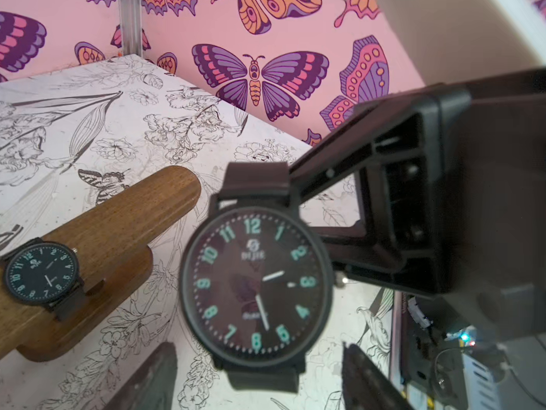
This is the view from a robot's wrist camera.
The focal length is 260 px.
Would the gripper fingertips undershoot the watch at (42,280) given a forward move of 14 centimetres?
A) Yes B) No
B
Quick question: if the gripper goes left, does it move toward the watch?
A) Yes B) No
A
